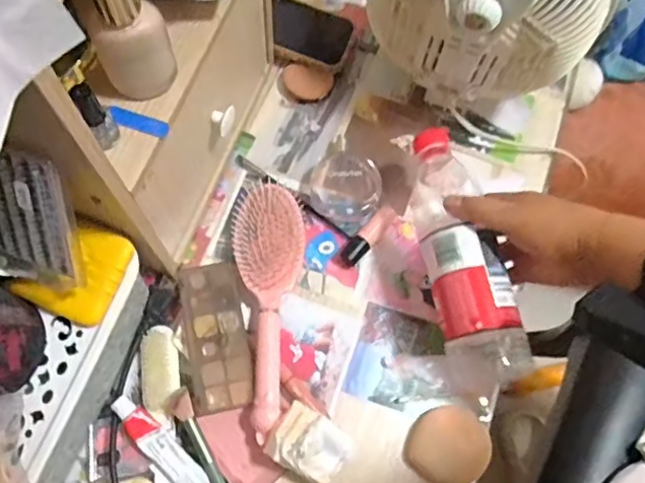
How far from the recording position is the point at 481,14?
435 mm

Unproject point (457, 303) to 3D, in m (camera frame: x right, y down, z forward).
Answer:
(0.106, 0.049, 0.457)

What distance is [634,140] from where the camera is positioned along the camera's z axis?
819mm

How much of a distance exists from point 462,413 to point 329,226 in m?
0.205

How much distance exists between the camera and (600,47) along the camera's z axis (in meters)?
0.757

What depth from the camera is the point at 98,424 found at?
48.3cm

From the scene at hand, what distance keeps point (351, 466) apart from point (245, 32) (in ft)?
1.257

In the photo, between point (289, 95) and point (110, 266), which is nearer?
point (110, 266)

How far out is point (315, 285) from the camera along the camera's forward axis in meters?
0.544

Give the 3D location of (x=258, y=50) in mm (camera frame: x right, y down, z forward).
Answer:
(-61, -183, 549)

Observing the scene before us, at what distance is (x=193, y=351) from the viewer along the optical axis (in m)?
0.497

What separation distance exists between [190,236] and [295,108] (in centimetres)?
17.4

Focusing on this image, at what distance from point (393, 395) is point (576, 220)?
21.4 centimetres

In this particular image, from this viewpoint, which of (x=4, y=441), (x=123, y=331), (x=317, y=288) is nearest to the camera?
(x=4, y=441)

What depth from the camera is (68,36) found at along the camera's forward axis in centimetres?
21.7

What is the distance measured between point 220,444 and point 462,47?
38.7 cm

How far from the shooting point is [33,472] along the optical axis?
0.384 metres

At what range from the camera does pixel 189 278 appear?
0.516 m

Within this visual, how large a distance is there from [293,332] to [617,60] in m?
0.602

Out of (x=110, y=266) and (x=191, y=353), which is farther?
(x=191, y=353)

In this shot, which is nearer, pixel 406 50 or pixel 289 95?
pixel 406 50

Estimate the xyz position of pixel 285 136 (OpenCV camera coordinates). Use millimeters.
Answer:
(-37, -107, 586)

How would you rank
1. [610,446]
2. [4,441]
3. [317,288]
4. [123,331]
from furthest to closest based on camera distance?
[610,446], [317,288], [123,331], [4,441]
